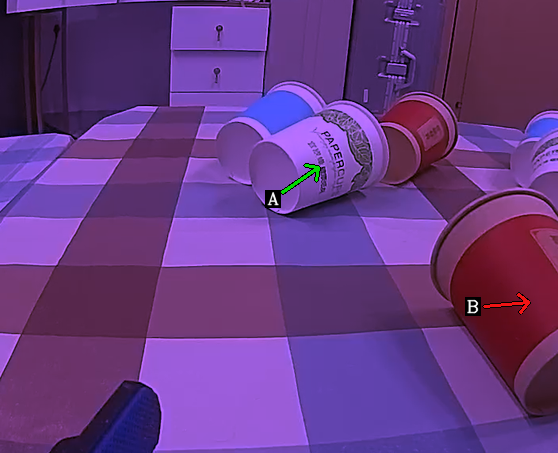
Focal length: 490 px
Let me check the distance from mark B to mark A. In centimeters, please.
18.8 cm
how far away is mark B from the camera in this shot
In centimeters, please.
18.4 cm
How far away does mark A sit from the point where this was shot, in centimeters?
33.9 cm
